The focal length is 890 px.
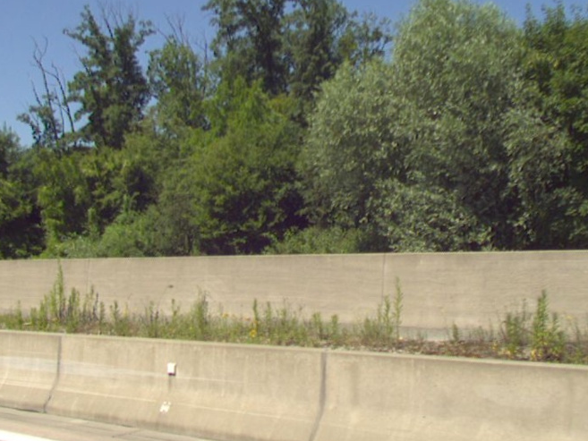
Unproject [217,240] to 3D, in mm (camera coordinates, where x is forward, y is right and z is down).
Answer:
(39129, -3425, 839)

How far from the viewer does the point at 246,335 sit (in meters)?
8.70

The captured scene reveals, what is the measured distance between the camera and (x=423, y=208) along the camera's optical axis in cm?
3114

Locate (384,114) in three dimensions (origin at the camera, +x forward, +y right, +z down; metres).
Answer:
(33.36, 3.25, -3.72)

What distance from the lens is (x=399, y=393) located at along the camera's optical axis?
6.97 metres

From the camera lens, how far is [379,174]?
107ft

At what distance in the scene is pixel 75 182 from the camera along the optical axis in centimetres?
4686

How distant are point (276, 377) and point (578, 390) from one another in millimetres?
2562

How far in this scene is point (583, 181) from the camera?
29.7 metres

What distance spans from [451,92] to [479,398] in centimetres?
2542

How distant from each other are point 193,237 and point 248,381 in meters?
33.4

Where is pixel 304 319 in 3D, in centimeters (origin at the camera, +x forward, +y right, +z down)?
(1033, 11, 112)

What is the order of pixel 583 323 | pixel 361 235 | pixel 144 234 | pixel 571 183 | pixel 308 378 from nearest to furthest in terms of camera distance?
pixel 308 378 < pixel 583 323 < pixel 571 183 < pixel 361 235 < pixel 144 234

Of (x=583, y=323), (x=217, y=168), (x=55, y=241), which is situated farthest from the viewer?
(x=55, y=241)

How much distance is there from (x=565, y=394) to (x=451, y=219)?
2465 centimetres

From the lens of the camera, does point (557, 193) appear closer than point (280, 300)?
No

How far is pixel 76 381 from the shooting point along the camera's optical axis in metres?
9.21

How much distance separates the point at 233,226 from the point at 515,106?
558 inches

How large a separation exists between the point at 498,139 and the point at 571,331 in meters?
23.2

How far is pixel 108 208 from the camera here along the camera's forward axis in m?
47.7

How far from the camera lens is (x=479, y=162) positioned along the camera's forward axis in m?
30.3

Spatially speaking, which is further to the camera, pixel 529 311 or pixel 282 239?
pixel 282 239

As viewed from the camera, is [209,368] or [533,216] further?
[533,216]
